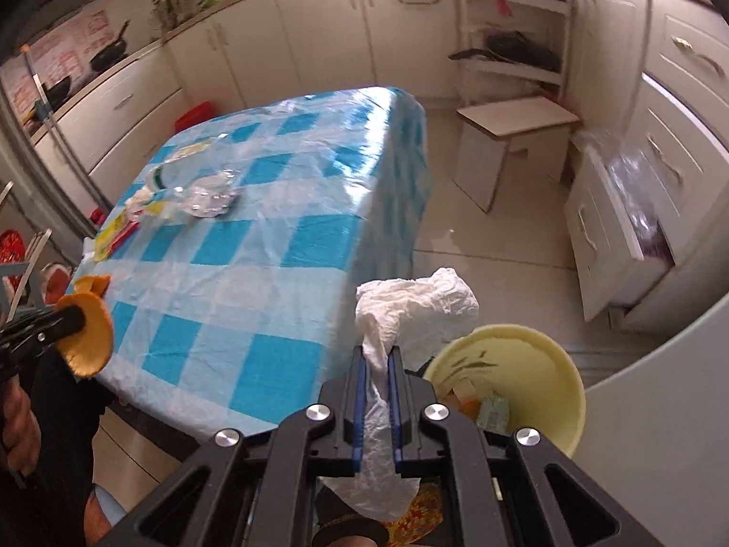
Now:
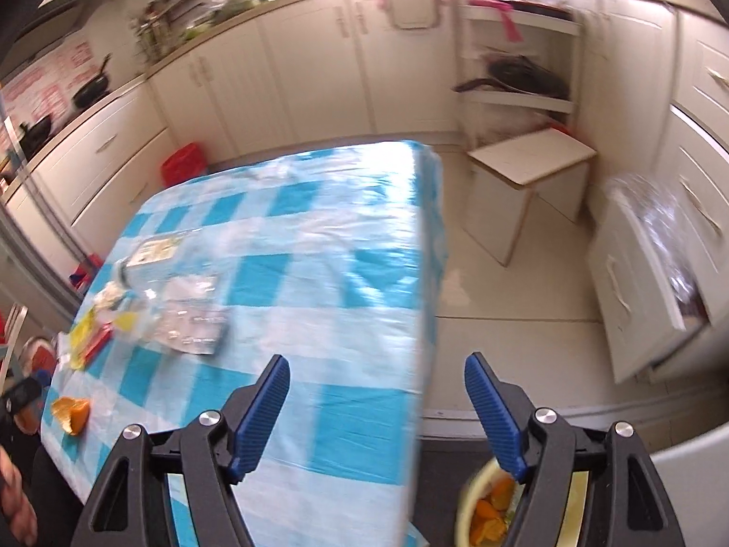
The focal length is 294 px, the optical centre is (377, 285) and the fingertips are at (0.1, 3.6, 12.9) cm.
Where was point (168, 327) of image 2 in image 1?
[192, 202]
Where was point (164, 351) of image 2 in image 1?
[185, 222]
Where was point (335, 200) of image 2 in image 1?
[329, 122]
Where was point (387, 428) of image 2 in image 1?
[341, 235]
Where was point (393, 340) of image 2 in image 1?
[355, 190]
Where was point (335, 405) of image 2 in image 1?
[307, 226]
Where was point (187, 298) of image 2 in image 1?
[209, 187]
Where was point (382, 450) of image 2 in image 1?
[335, 248]
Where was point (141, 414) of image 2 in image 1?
[159, 265]
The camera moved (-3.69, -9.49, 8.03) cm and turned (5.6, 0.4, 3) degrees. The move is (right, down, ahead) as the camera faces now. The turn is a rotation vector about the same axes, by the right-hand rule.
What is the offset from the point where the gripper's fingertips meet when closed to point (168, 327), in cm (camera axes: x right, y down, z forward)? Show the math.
Same point in image 1: (192, 202)
Lens distortion: too large to triangulate
Estimated depth ~ 21.0 cm
Right of the camera ~ -18.6 cm
Down from the camera ~ 3.7 cm
Offset = (right, down, depth) - fingertips = (-18.6, 3.7, 21.0) - (0.1, 3.6, 12.9) = (-18.7, 0.1, 8.1) cm
Is that point where the fingertips would close? no
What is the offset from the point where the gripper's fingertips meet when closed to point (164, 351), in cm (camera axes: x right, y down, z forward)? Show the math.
Same point in image 1: (185, 222)
Lens distortion: too large to triangulate
Estimated depth ~ 21.2 cm
Right of the camera ~ -19.5 cm
Down from the camera ~ 6.0 cm
Offset = (right, down, depth) - fingertips = (-19.5, 6.0, 21.2) - (0.1, 3.6, 12.9) = (-19.6, 2.4, 8.3) cm
Is that point where the fingertips would close? no
